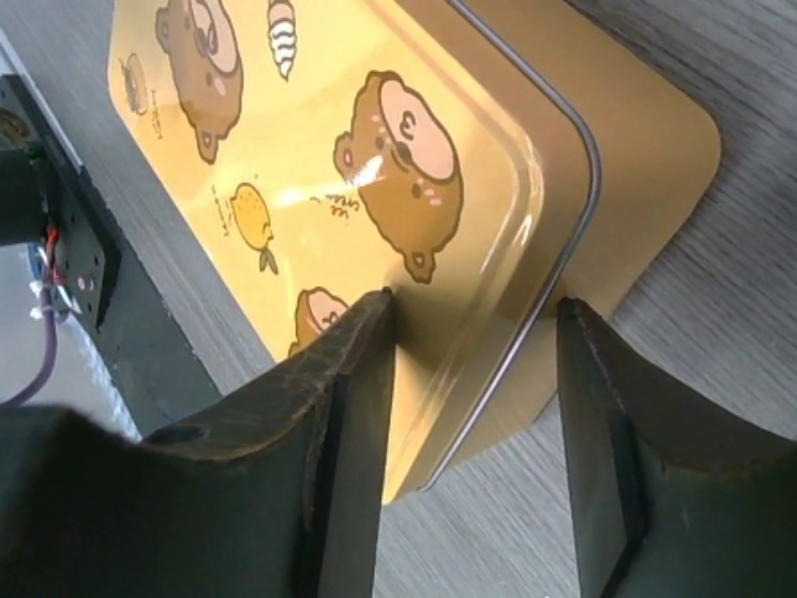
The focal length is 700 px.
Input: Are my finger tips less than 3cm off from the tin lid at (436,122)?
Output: no
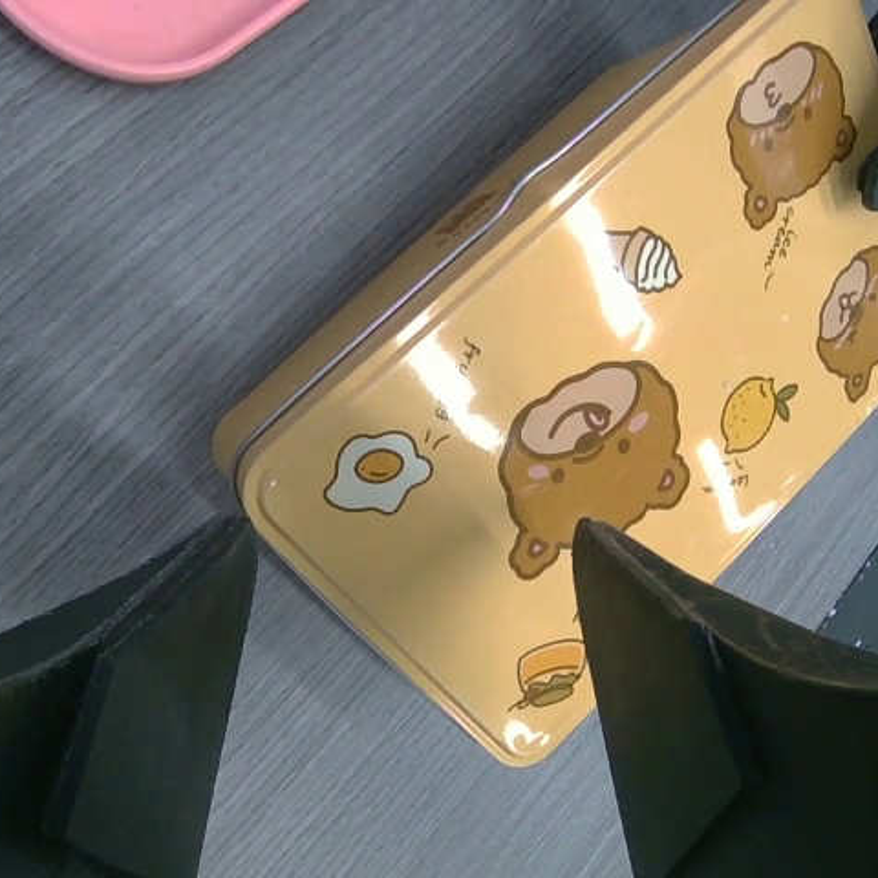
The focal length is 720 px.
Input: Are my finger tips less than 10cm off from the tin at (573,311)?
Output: yes
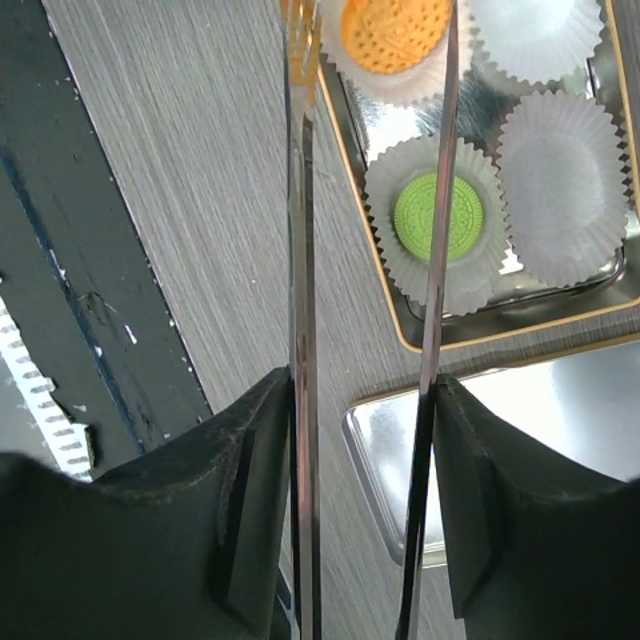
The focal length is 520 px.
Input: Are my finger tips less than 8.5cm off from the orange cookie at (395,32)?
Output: no
